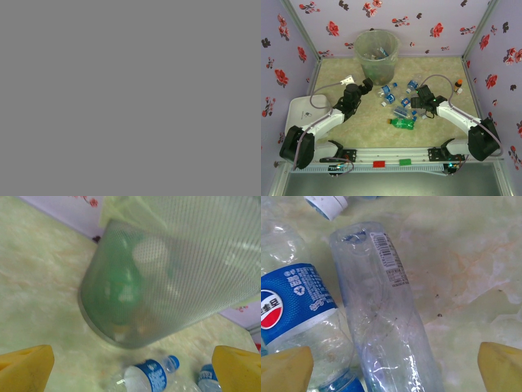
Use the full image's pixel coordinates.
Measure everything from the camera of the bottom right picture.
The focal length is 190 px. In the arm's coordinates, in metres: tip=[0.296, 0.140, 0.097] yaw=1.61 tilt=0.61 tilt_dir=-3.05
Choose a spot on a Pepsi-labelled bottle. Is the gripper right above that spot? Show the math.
Pepsi-labelled bottle: at (291, 308)
Where the gripper would land: (397, 341)
Offset right in the picture ≈ -0.071 m
Offset up in the picture ≈ 0.025 m
Picture right, in the arm's axes = (cos(yaw), sin(yaw)) = (cos(1.61), sin(1.61)) = (-0.039, 0.999)
Picture up, in the arm's axes = (-sin(yaw), cos(yaw)) = (-0.999, -0.039)
Move = offset right * picture right + offset up * picture up = -0.071 * (-0.039, 0.999) + 0.025 * (-0.999, -0.039) = (-0.022, -0.072) m
Goal = tip + move = (0.296, 0.140) + (-0.022, -0.072) = (0.274, 0.068) m
Length of the move = sqrt((-0.022)^2 + (-0.072)^2) = 0.075 m
Lined up (within 0.02 m)? 0.075 >= 0.02, so no
